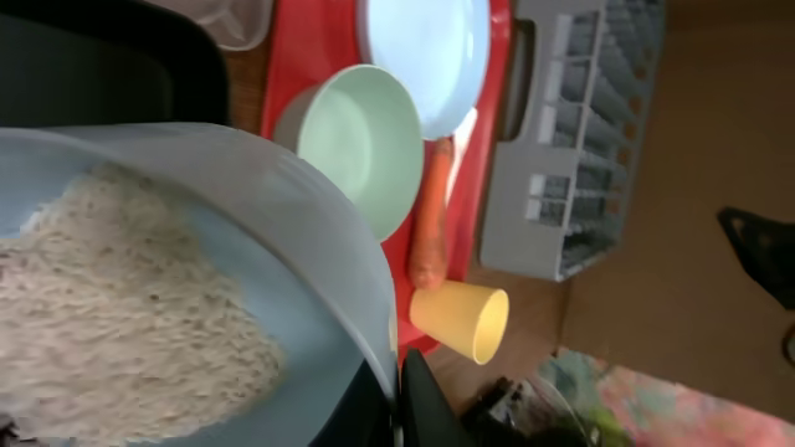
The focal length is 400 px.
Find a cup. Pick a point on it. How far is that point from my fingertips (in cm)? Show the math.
Where the fingertips would meet: at (394, 367), depth ≈ 9.5 cm
Cup: at (460, 312), depth ≈ 39.1 cm
Ahead = object depth - fingertip depth = 39.1 - 9.5 = 29.6 cm
Right of the fingertips ≈ 6.1 cm
Down from the fingertips ≈ 5.1 cm
Straight-line distance = sqrt(ahead^2 + right^2 + down^2) = sqrt(29.6^2 + 6.1^2 + 5.1^2) = 30.6 cm
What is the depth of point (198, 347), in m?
0.122
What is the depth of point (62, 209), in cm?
9.4
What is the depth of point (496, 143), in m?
0.520
